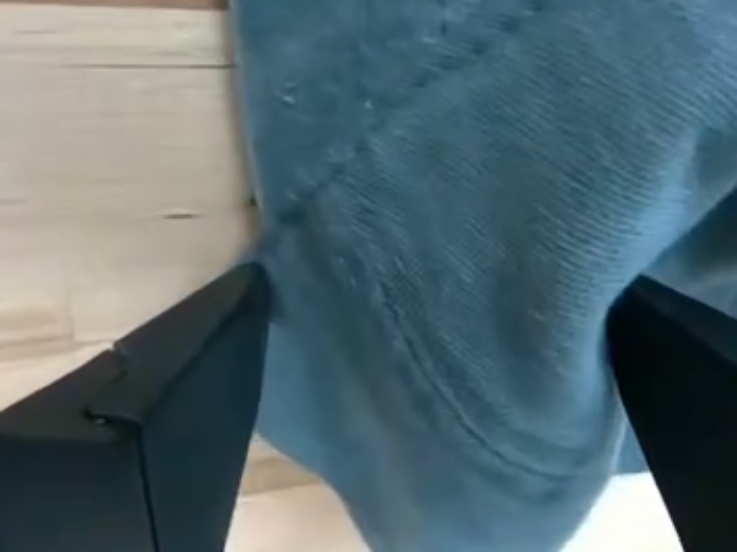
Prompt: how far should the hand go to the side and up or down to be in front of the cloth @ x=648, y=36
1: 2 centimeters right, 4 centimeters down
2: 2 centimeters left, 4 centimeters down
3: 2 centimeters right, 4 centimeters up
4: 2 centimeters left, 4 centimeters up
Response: 3: 2 centimeters right, 4 centimeters up

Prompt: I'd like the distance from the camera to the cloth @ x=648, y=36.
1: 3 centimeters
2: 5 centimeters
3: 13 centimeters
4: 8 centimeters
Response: 4: 8 centimeters

